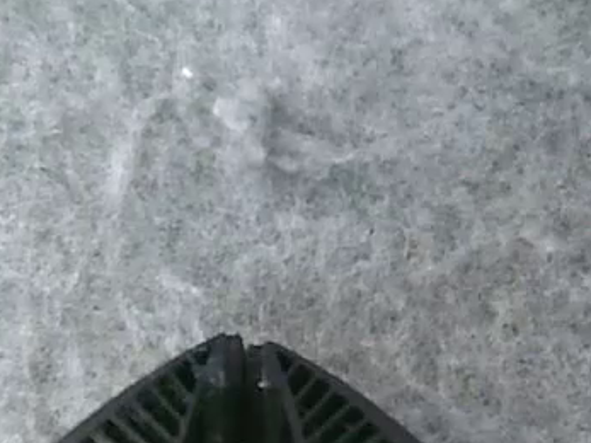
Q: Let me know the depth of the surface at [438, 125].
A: ~18 centimetres.
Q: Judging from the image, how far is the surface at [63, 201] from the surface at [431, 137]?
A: ~9 centimetres.
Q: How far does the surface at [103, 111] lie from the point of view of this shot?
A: ~19 centimetres.
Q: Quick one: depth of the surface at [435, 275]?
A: ~17 centimetres.
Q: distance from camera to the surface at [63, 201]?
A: ~19 centimetres.
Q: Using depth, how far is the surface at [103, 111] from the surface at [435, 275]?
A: ~9 centimetres.
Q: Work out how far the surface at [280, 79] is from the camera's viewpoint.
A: ~18 centimetres.
